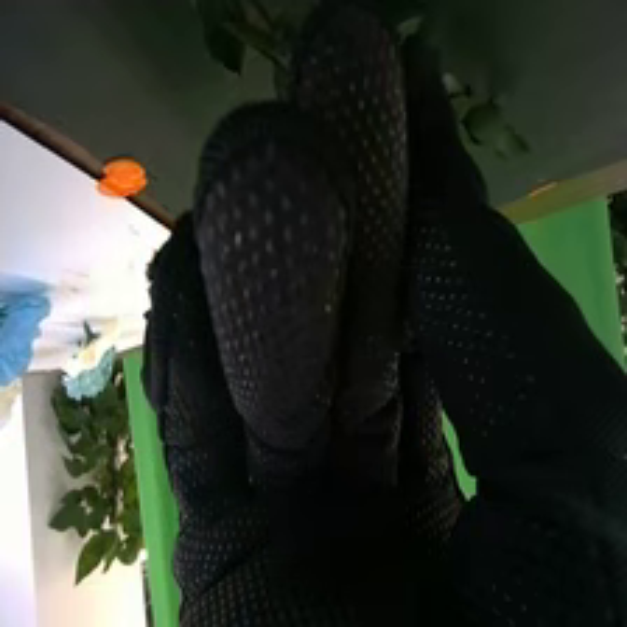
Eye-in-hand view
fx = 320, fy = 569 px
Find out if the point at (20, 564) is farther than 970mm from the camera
Yes.
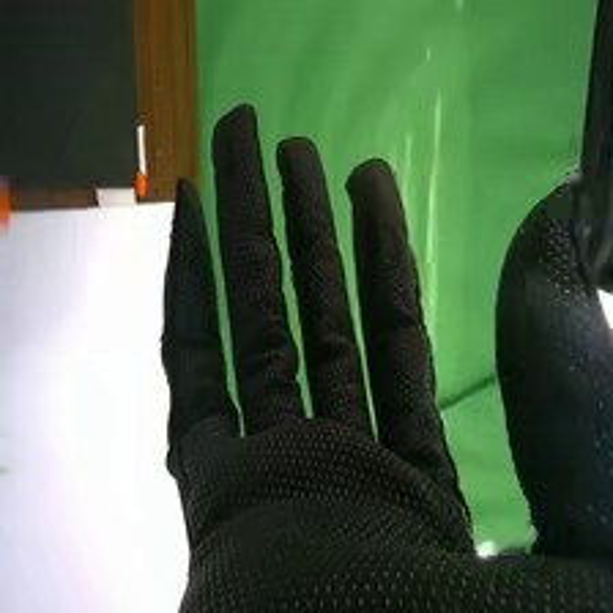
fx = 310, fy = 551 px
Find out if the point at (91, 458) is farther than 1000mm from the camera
No.
